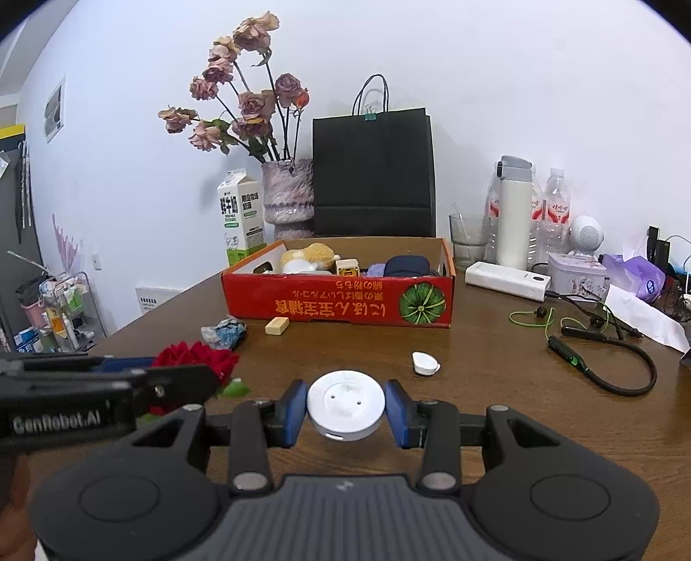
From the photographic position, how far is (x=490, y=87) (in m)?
0.521

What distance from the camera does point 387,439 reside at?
9.69 inches

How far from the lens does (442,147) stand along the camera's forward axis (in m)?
0.626

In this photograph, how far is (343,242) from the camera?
2.022 feet

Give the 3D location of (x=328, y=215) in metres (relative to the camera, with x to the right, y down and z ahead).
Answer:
(-0.038, -0.208, 0.675)

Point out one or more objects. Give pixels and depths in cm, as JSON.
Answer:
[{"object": "white disc", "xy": [346, 410], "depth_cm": 13.0}, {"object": "table", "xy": [497, 389], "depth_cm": 28.8}]

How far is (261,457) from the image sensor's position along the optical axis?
65 millimetres

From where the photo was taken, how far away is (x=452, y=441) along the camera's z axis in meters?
0.072

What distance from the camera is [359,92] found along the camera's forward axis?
24.71 inches

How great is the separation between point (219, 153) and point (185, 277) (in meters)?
0.478

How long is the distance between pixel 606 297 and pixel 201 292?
0.723 meters

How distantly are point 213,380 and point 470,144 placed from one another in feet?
2.260

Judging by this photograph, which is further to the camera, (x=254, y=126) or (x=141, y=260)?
(x=141, y=260)

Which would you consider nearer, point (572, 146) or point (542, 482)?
point (542, 482)

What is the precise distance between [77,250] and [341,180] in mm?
1715

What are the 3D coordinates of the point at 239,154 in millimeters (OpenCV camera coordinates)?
(-304, -450, 810)

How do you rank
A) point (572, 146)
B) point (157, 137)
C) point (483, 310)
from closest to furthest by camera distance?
point (483, 310) < point (572, 146) < point (157, 137)

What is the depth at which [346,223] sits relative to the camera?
0.668 metres
